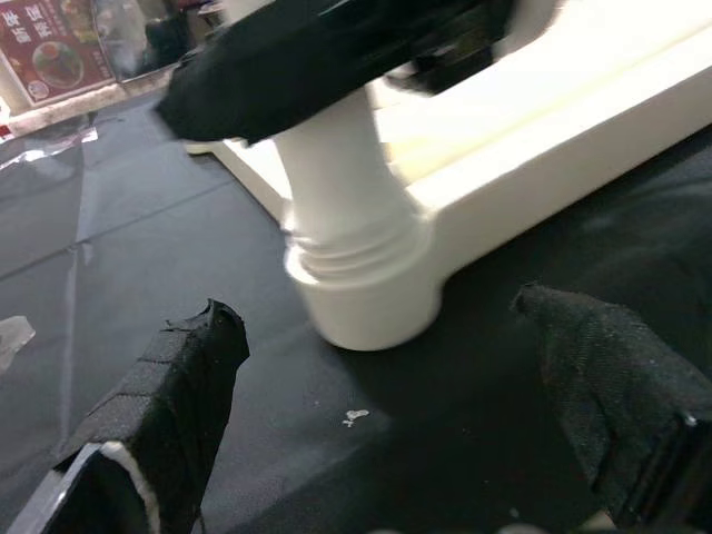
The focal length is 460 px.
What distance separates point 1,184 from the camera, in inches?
20.0 in

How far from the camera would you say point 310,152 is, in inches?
5.3 in

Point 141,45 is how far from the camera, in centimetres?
98.1 cm

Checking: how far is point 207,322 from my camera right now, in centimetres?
8.6 cm

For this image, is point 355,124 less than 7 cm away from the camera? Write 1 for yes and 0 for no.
0

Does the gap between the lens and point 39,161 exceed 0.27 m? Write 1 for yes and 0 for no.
1

